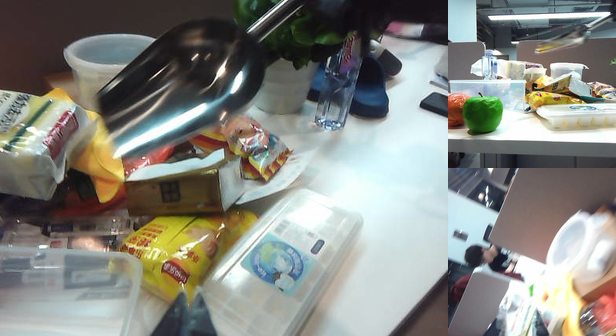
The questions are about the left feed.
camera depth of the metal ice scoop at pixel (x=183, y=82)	327 millimetres
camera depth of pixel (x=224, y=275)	411 millimetres
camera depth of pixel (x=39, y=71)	678 millimetres
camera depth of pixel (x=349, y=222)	484 millimetres
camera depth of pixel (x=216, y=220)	444 millimetres
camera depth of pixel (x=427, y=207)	556 millimetres
